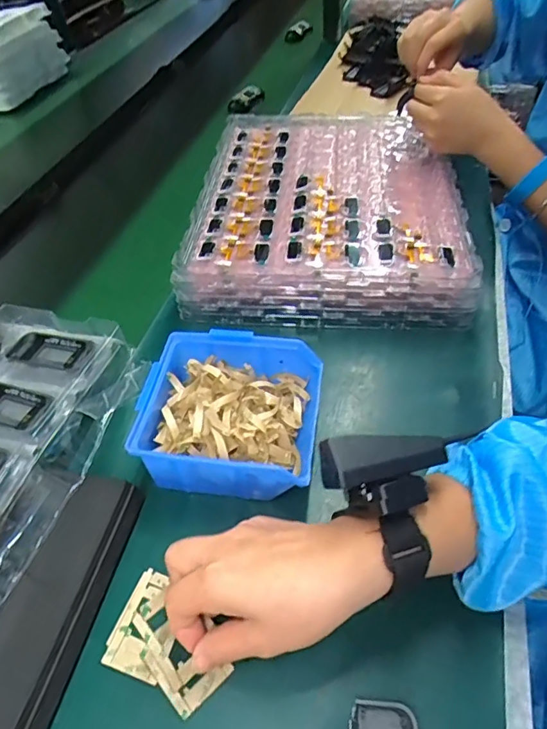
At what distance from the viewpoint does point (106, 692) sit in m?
0.307

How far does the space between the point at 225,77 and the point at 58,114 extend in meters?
0.373

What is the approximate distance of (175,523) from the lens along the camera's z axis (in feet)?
1.268

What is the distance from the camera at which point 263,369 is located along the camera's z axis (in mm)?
439

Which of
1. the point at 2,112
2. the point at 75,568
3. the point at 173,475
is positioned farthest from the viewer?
the point at 2,112

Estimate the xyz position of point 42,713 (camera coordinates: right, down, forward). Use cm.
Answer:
(-13.7, 20.7, 29.4)

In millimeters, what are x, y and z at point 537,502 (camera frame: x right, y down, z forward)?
(149, 78, 279)

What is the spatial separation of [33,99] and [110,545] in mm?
1039

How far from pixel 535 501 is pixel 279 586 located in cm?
15.1

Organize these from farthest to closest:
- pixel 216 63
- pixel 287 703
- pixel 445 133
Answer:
pixel 216 63 > pixel 445 133 > pixel 287 703

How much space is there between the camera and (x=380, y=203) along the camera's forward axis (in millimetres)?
574

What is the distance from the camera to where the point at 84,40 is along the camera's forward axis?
1191 millimetres

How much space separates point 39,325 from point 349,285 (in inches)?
11.68

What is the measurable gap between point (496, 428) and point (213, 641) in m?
0.220

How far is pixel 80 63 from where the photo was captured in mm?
1134

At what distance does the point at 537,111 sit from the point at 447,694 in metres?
0.689

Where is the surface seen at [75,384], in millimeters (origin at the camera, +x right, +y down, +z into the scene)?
(-165, 16, 412)

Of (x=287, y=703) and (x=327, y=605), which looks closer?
(x=327, y=605)

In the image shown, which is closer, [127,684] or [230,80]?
[127,684]

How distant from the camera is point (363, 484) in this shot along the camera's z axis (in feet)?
0.891

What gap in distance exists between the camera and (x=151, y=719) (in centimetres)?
29.8

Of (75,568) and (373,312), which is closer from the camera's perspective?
(75,568)

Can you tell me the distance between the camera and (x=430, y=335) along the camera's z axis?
0.506 metres
